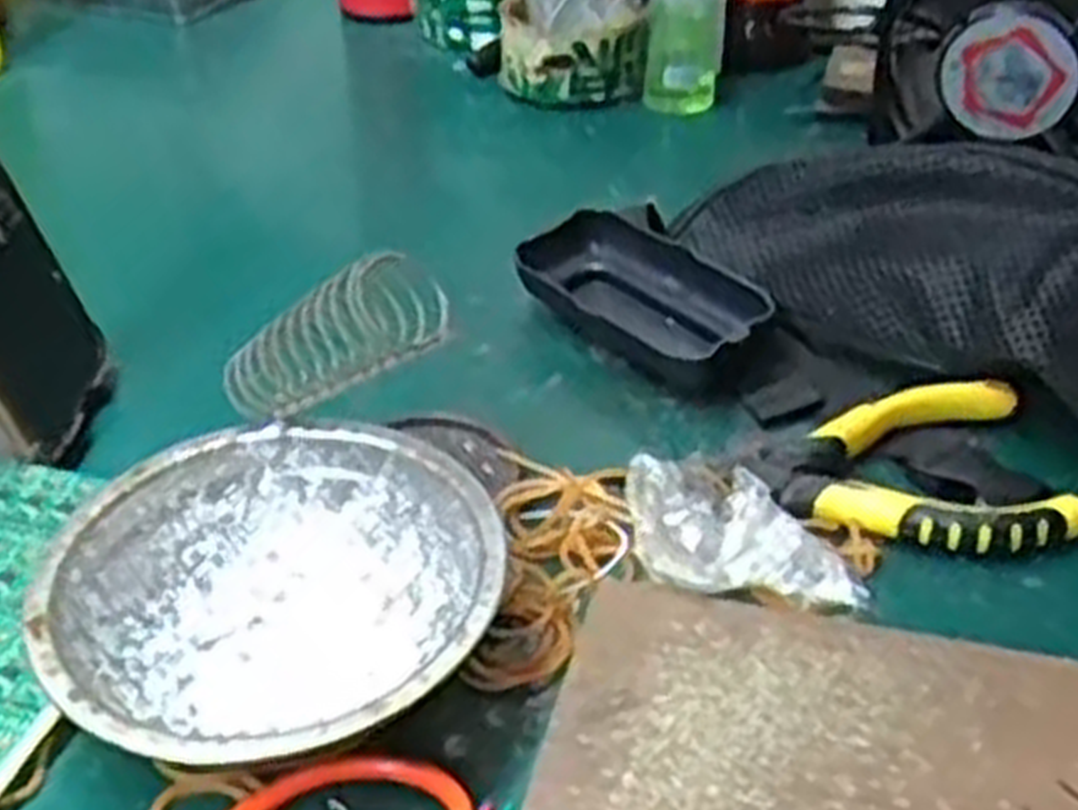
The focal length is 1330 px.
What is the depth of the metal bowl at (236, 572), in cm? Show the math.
Edge pixels: (27, 594), (501, 594)
Physical size: about 13.6 cm
Apparent size = 501 - 27 = 474 px
Depth = focal length * physical size / apparent size = 1330 * 13.6 / 474 = 38.2 cm
